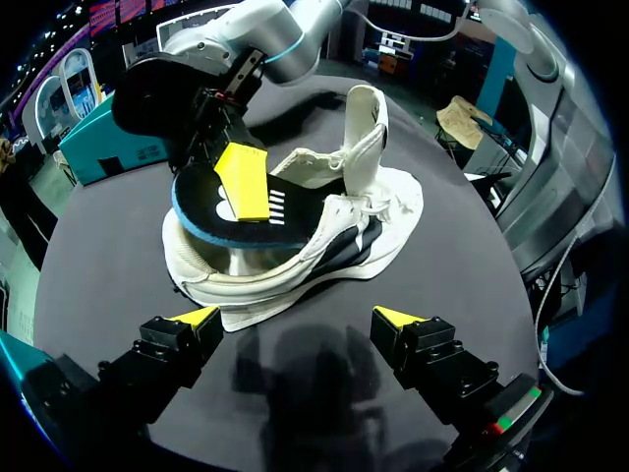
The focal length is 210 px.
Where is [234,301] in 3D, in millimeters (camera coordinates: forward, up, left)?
(133, -45, 50)

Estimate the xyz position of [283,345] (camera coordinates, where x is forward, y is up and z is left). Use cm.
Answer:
(17.3, -10.2, 2.2)

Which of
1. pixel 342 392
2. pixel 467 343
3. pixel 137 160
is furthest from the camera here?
pixel 137 160

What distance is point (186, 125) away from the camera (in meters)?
0.13

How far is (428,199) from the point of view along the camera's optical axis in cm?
29.6

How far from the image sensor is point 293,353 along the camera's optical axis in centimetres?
16.9

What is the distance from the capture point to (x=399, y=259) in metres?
0.23

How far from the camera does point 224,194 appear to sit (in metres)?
0.10

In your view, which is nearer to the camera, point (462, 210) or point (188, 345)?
point (188, 345)

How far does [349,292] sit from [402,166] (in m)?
0.26

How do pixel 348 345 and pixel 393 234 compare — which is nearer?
pixel 348 345

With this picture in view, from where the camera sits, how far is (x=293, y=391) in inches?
5.84

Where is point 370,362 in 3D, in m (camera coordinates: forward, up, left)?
(0.167, -0.122, -0.060)

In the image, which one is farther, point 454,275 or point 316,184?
point 454,275

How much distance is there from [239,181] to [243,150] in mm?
18

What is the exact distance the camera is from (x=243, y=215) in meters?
0.10

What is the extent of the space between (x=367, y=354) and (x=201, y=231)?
0.18m

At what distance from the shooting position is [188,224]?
0.260 ft

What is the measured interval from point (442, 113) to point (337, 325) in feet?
7.40

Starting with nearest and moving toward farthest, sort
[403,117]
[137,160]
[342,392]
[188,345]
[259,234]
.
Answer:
[188,345], [259,234], [342,392], [137,160], [403,117]

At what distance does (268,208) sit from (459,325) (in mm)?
252

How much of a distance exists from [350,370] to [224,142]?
0.21 metres

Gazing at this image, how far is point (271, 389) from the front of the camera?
5.82 inches
